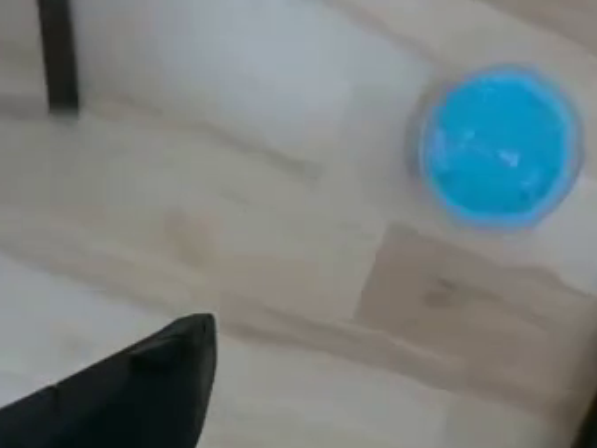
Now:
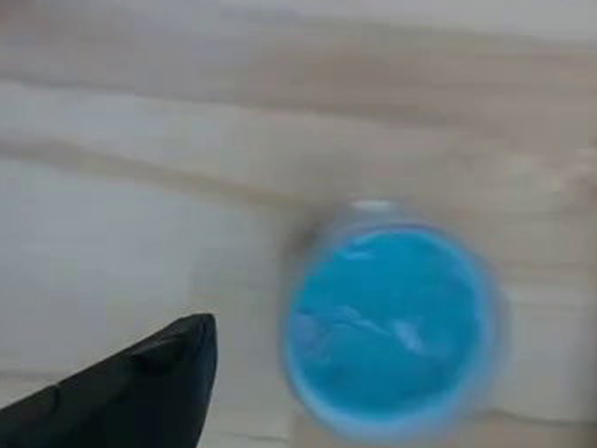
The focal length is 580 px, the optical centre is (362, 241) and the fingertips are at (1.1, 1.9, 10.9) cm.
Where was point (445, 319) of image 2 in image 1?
[539, 157]
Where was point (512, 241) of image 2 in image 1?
[594, 139]
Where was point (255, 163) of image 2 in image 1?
[429, 28]
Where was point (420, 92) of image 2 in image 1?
[561, 8]
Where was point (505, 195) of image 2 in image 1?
out of view
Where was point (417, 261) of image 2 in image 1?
[530, 111]
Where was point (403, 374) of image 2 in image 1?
[498, 192]
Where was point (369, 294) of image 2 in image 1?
[490, 125]
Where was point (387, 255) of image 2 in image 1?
[509, 100]
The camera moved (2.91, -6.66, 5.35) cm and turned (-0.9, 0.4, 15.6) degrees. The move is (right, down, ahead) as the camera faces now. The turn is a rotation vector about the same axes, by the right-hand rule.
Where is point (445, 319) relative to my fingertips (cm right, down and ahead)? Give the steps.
Same point in image 1: (539, 157)
Lens distortion: small
Without the rotation = (539, 157) rotated by (0.9, -0.4, -15.6) degrees = (505, 104)
Disparity in y = 104 - 319 = -215 px
Pixels from centre = 104 - 241 = -137 px
Depth = (focal length * move down - pixels from centre * move ahead) / disparity = (580 * (-6.66) - (-137) * 5.35) / (-215) = (-3862.8 - (-732.95)) / (-215) = -3129.85 / (-215) = 14.6 cm
Right of the camera = (x - centre x) * depth / focal length = (445 - 362) * 14.6 / 580 = 2.1 cm
Down from the camera = (y - centre y) * depth / focal length = (319 - 241) * 14.6 / 580 = 2.0 cm
Offset = (right, down, depth) - fingertips = (2.1, 2.0, 14.6) - (1.1, 1.9, 10.9) = (1.0, 0.1, 3.7) cm
Between the fingers? no
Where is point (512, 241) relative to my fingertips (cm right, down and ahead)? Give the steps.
Same point in image 1: (594, 139)
Lens distortion: small
Without the rotation = (594, 139) rotated by (0.9, -0.4, -15.6) degrees = (553, 72)
Disparity in y = 72 - 241 = -169 px
Pixels from centre = 72 - 241 = -169 px
Depth = (focal length * move down - pixels from centre * move ahead) / disparity = (580 * (-6.66) - (-169) * 5.35) / (-169) = (-3862.8 - (-904.15)) / (-169) = -2958.65 / (-169) = 17.5 cm
Right of the camera = (x - centre x) * depth / focal length = (512 - 362) * 17.5 / 580 = 4.5 cm
Down from the camera = (y - centre y) * depth / focal length = (241 - 241) * 17.5 / 580 = 0.0 cm
Offset = (right, down, depth) - fingertips = (4.5, 0.0, 17.5) - (1.1, 1.9, 10.9) = (3.4, -1.9, 6.6) cm
Between the fingers? no
